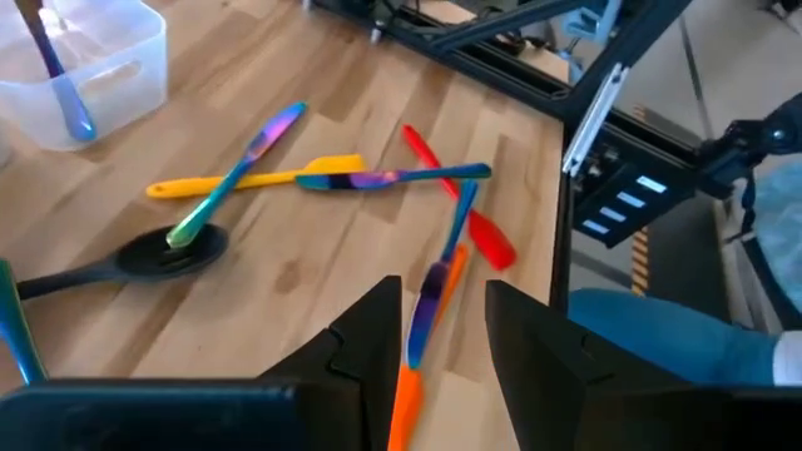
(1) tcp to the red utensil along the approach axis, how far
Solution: 312 mm.
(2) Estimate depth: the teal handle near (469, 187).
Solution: 475 mm.
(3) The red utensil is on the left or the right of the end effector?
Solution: Right.
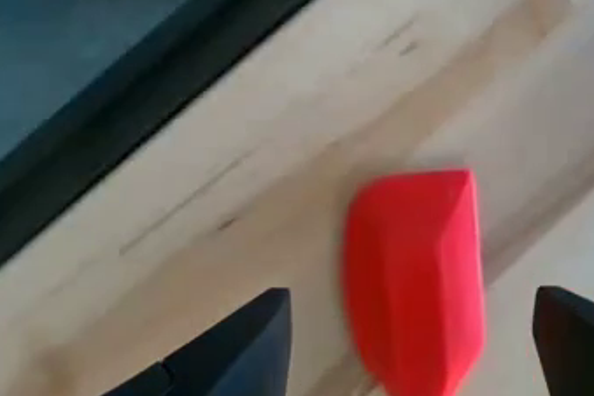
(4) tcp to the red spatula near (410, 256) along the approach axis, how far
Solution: 47 mm.
